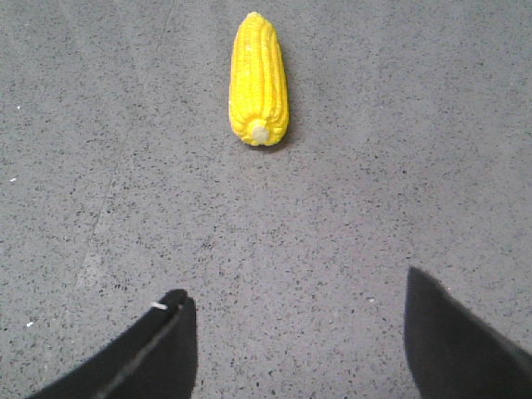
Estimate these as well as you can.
Query: What is the remaining forward travel for the fingers to reach the corn?
Result: 11.4 inches.
Query: Looking at the image, is the corn situated on the gripper's left or right?
Result: Left.
Query: To point directly at the corn, which way does the arm need to shift in the wrist camera view, upward or downward?
Result: Up.
